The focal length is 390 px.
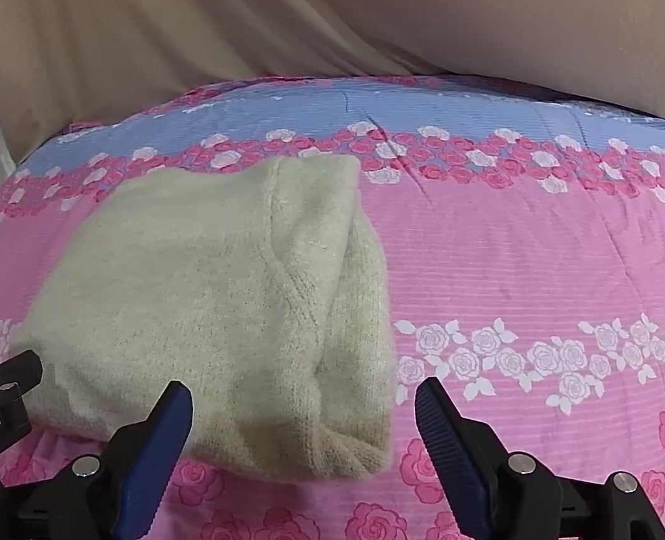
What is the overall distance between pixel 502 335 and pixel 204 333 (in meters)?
0.19

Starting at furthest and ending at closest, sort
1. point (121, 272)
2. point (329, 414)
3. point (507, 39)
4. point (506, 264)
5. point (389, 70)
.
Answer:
point (389, 70) → point (507, 39) → point (506, 264) → point (121, 272) → point (329, 414)

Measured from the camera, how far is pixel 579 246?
0.992 ft

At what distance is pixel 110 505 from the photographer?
0.06 m

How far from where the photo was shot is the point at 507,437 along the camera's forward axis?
196 mm

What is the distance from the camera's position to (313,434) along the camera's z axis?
146 millimetres

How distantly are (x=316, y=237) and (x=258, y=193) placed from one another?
0.07 metres

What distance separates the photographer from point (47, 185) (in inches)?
17.58

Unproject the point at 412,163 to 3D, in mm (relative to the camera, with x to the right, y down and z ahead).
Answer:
(86, -114, 399)

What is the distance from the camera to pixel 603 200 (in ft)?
1.14

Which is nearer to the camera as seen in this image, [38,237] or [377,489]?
[377,489]

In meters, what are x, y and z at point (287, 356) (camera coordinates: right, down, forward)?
(-0.020, 0.038, 0.168)

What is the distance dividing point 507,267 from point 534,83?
0.45 meters

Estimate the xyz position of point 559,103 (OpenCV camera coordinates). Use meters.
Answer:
(0.380, -0.277, 0.519)

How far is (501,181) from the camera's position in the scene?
0.38 metres

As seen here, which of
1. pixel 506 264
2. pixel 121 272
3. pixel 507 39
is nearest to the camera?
pixel 121 272

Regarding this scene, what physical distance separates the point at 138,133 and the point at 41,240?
0.24 metres

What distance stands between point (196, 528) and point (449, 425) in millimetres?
160

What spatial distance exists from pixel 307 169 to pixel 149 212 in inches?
4.74

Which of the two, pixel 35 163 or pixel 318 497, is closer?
pixel 318 497

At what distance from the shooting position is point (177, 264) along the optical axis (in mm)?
216

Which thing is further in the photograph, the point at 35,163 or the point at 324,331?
the point at 35,163

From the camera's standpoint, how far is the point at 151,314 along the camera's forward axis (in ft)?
0.62
